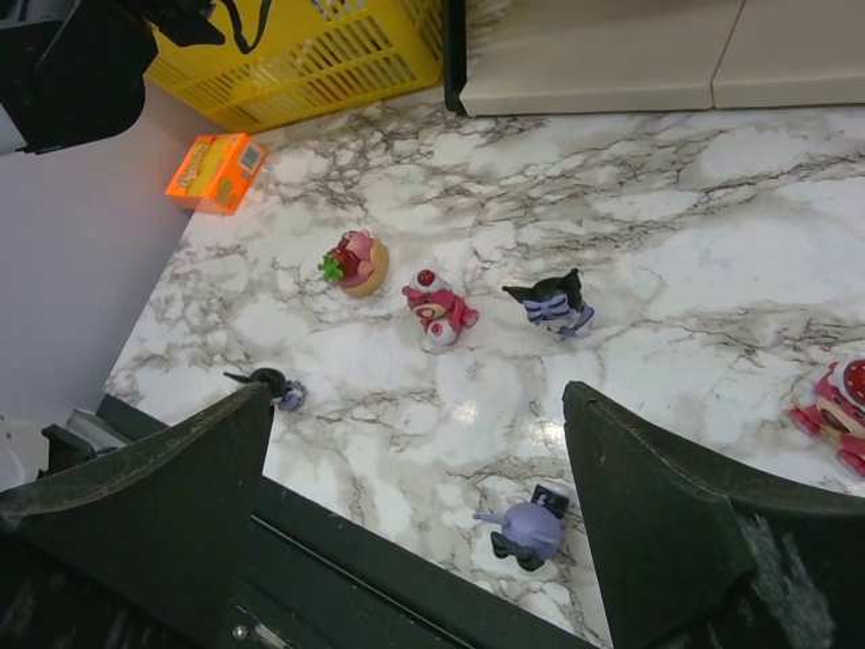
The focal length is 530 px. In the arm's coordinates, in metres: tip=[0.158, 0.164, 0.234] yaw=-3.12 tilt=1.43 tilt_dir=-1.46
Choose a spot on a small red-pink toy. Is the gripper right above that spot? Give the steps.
Small red-pink toy: at (827, 413)
Going straight down, the gripper lands at: (623, 521)
Gap right in the picture ≈ 0.114 m
Gap up in the picture ≈ 0.031 m
Picture right, in the arm's axes = (cos(yaw), sin(yaw)) = (cos(-3.12), sin(-3.12)) = (-1.000, -0.022)
Picture up, in the arm's axes = (-sin(yaw), cos(yaw)) = (0.022, -1.000)
Move = gap right × picture right + gap up × picture up = 0.114 × (-1.000, -0.022) + 0.031 × (0.022, -1.000) = (-0.113, -0.034) m
New position = tip + move = (0.158, 0.164) + (-0.113, -0.034) = (0.045, 0.130) m
Distance to move = √((-0.113)² + (-0.034)²) = 0.118 m
Lined up (within 0.02 m)? 0.118 ≥ 0.02, so no
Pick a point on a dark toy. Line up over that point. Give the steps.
Dark toy: at (530, 534)
Going straight down, the gripper lands at: (623, 521)
Gap right in the picture ≈ -0.043 m
Gap up in the picture ≈ -0.007 m
Picture right, in the arm's axes = (cos(yaw), sin(yaw)) = (cos(-3.12), sin(-3.12)) = (-1.000, -0.022)
Picture up, in the arm's axes = (-sin(yaw), cos(yaw)) = (0.022, -1.000)
Move = gap right × picture right + gap up × picture up = -0.043 × (-1.000, -0.022) + (-0.007) × (0.022, -1.000) = (0.043, 0.008) m
New position = tip + move = (0.158, 0.164) + (0.043, 0.008) = (0.201, 0.172) m
Distance to move = √(0.043² + 0.008²) = 0.044 m
Lined up before moving (within 0.02 m)? 0.044 ≥ 0.02, so no
